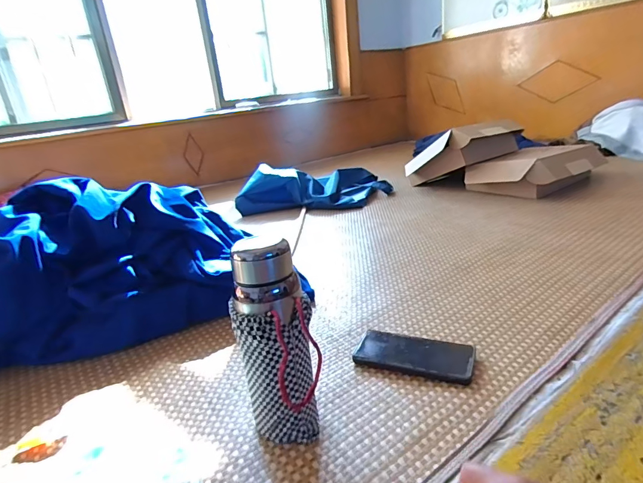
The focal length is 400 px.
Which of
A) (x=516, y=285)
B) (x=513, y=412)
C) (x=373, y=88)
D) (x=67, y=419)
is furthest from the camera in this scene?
(x=373, y=88)

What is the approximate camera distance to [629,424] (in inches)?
15.56

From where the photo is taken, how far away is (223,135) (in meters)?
2.048

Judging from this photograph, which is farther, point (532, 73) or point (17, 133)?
point (532, 73)

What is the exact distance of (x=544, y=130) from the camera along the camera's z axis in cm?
206.4

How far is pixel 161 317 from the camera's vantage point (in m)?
0.680

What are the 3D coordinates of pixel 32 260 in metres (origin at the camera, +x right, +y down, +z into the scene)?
(-0.461, 0.031, 0.631)

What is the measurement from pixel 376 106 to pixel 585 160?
54.47 inches

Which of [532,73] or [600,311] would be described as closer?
[600,311]

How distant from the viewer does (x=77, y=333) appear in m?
0.635

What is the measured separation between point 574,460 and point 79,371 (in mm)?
652

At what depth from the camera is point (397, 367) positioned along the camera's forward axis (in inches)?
21.58

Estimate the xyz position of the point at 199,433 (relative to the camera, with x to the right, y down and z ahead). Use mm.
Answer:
(-147, 232, 477)

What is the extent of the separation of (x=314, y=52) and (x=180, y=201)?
1.951m

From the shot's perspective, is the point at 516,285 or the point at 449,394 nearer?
the point at 449,394

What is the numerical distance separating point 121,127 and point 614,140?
211.3 cm

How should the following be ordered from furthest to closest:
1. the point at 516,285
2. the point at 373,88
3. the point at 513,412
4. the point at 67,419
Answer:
the point at 373,88 > the point at 516,285 > the point at 67,419 > the point at 513,412

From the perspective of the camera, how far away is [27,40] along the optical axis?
5.298 feet

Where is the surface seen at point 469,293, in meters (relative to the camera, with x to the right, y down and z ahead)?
(0.273, 0.096, 0.728)

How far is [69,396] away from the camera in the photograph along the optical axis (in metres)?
0.556

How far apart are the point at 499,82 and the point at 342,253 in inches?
70.75

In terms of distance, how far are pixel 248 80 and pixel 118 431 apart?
2223 mm

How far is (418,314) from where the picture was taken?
0.684m
